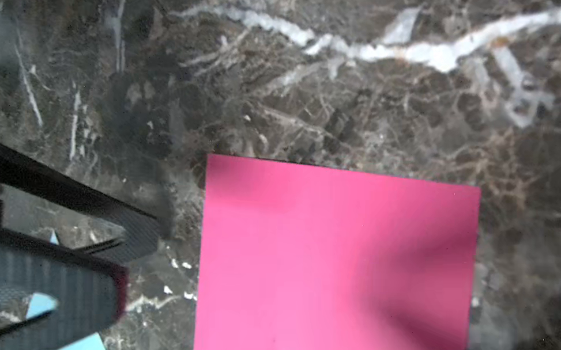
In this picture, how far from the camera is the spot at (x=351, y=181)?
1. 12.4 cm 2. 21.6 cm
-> 1.
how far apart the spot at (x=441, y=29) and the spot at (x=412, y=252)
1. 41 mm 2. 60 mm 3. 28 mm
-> 2.
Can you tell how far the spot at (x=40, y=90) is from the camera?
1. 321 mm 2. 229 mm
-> 1.
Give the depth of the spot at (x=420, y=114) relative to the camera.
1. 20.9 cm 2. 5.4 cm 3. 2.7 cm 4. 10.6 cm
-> 4.
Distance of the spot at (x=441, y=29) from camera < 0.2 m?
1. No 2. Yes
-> 2.
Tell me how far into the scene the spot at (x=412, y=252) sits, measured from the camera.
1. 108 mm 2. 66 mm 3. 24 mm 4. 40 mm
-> 1.
